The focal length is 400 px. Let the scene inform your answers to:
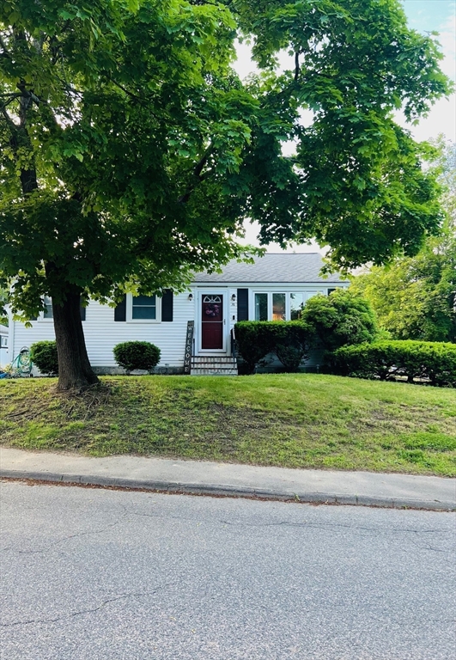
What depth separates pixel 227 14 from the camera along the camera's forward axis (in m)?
5.34

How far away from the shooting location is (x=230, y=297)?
16.3 meters

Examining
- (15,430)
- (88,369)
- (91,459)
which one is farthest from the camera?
(88,369)

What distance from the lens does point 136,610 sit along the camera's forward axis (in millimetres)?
2695

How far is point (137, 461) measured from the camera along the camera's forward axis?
6.32m

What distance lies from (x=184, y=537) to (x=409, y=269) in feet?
54.3

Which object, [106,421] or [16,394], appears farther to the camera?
[16,394]

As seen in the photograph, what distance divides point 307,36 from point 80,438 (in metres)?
7.52

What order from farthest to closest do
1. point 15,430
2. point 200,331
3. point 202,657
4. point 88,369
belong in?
point 200,331 > point 88,369 > point 15,430 > point 202,657

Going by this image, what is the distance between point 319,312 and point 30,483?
11133mm

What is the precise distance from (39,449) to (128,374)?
8.09 metres

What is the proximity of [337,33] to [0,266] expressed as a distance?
6399 mm

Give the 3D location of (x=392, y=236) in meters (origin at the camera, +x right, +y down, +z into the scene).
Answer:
(3.32, -1.89, 8.14)

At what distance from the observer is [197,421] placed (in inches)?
312

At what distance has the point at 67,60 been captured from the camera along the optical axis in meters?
5.53

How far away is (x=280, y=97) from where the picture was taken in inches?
279

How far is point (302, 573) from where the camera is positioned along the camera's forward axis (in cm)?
326

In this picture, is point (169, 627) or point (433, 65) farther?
point (433, 65)

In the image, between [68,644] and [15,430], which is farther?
[15,430]

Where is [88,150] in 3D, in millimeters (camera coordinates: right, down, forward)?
(-2144, -2759, 6199)

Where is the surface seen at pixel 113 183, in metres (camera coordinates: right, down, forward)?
(-1.90, -2.44, 6.70)

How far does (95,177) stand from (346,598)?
6844 millimetres

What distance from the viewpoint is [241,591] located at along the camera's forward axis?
2.96 metres
